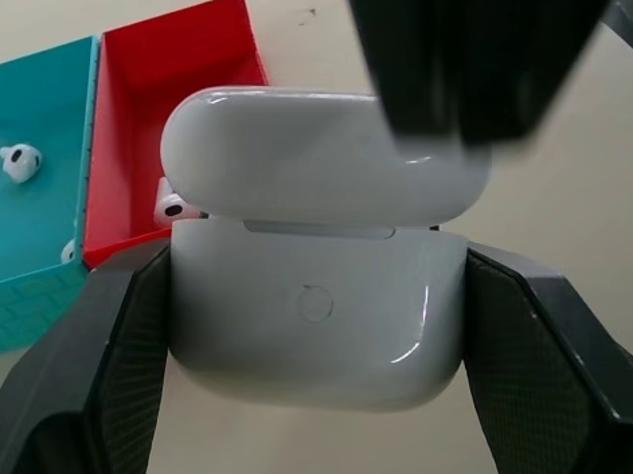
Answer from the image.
Which is true of the red tray seen at <136, 101> compared with the white case seen at <317, 302>: it is farther from the camera, or it is closer to the camera?
Answer: Farther.
Moving the red tray seen at <136, 101> horizontally to reach the white case seen at <317, 302>: right or left?
Answer: Right.
To get to the white case seen at <317, 302>, does the red tray seen at <136, 101> need to travel up or down in the frame?
Answer: Down.
is a 0.8 inches opening between the fingers too small for the white case seen at <317, 302>? (yes/no)
Answer: Yes.
